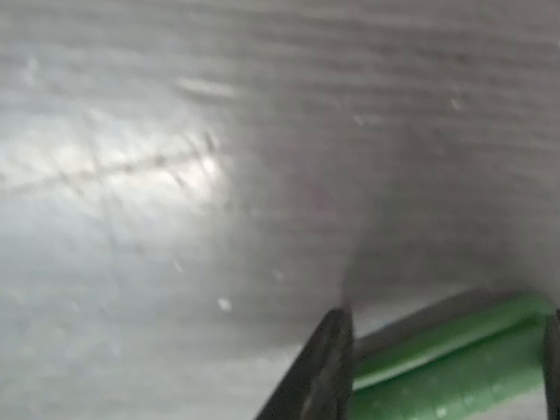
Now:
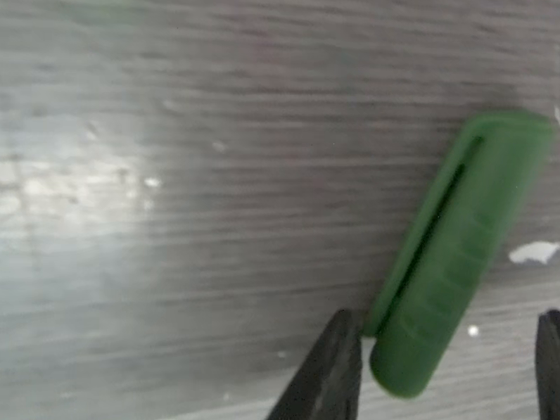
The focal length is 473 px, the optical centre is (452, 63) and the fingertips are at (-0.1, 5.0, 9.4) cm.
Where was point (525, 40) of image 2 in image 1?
[556, 187]
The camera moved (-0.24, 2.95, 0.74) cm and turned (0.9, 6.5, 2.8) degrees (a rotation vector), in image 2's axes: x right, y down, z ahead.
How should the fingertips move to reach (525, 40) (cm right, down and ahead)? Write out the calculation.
Same point in image 1: (556, 187)
Lens distortion: small
Without the rotation = (556, 187) rotated by (-0.9, -6.5, -2.8) degrees = (507, 189)
Shift in y = 189 - 40 = 149 px
Pixels from centre = 189 - 63 = 126 px
Depth = (focal length * move down - pixels from centre * move ahead) / shift = (473 * 2.95 - 126 * 0.74) / 149 = (1395.35 - 93.24) / 149 = 1302.11 / 149 = 8.7 cm
Right of the camera = (x - centre x) * depth / focal length = (525 - 452) * 8.7 / 473 = 1.3 cm
Down from the camera = (y - centre y) * depth / focal length = (40 - 63) * 8.7 / 473 = -0.4 cm
From the fingertips = (right, down, depth) - fingertips = (1.3, -0.4, 8.7) - (-0.1, 5.0, 9.4) = (1.4, -5.4, -0.7) cm
Between the fingers? no
